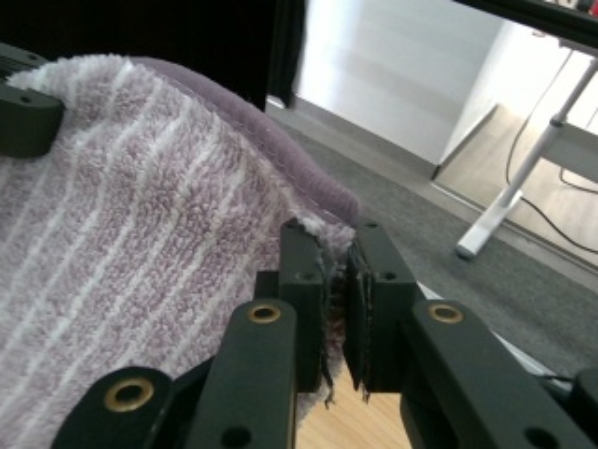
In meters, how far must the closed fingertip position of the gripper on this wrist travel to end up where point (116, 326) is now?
0.074

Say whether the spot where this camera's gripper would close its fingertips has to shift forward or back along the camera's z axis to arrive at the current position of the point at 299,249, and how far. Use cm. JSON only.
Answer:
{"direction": "back", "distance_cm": 2.3}

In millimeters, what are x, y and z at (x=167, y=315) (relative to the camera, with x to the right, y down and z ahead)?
(-41, 28, 126)

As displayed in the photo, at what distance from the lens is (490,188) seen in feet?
5.506

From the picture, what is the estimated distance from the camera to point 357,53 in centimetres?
156.8

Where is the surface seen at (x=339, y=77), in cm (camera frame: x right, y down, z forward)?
(16.6, -60.7, 168.2)

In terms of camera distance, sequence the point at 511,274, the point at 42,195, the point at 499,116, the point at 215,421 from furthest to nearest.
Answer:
1. the point at 499,116
2. the point at 511,274
3. the point at 42,195
4. the point at 215,421

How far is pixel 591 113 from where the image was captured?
148.0 cm

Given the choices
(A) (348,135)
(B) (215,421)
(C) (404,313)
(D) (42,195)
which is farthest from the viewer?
(A) (348,135)

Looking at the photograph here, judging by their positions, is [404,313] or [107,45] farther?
[107,45]

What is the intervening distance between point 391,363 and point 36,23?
136.5 cm

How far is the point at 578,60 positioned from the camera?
53.45 inches

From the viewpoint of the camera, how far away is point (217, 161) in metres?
0.125

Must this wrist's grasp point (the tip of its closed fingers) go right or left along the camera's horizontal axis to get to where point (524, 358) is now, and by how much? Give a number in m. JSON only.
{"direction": "right", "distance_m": 0.623}

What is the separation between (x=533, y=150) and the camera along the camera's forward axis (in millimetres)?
1412

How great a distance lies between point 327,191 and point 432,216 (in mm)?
1484

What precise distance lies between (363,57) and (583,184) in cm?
114.8

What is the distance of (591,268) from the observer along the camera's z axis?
1.445 metres

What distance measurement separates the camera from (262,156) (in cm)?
12.0

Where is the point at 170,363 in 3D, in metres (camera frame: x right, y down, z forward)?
(-0.039, 0.043, 0.123)

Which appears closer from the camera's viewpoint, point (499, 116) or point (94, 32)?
point (94, 32)

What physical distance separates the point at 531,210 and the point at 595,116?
1.295 ft

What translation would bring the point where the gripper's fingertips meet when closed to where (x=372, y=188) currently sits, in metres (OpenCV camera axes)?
(0.277, -0.147, 1.462)

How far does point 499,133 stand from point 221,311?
7.185ft

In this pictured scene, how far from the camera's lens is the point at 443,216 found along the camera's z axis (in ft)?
4.985

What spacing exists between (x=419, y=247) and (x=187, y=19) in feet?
3.557

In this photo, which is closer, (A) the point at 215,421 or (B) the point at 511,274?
(A) the point at 215,421
